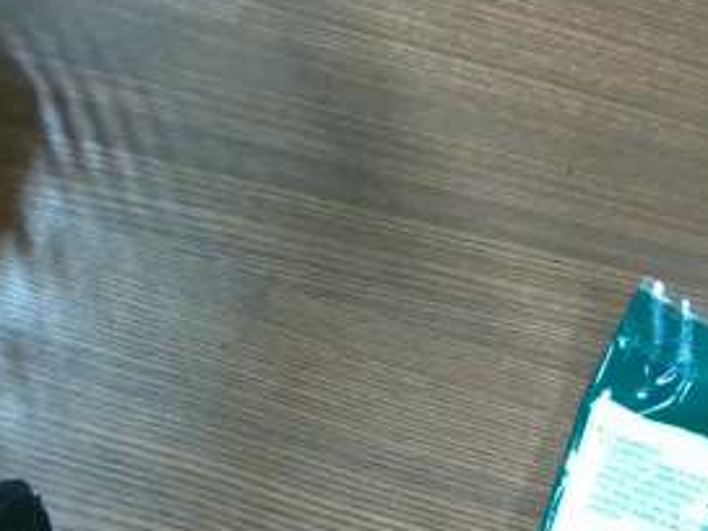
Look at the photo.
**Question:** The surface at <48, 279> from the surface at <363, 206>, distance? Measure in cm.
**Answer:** They're about 10.9 centimeters apart.

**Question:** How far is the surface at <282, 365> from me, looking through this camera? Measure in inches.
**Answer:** The surface at <282, 365> sits about 11.8 inches away.

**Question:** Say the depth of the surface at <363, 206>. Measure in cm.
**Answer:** The surface at <363, 206> sits about 31.5 centimeters away.

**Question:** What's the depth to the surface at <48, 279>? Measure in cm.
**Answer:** That's 30.7 centimeters.

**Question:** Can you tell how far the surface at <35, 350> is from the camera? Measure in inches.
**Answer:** I'd say 11.8 inches.

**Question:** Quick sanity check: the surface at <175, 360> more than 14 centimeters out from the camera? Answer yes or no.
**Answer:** yes

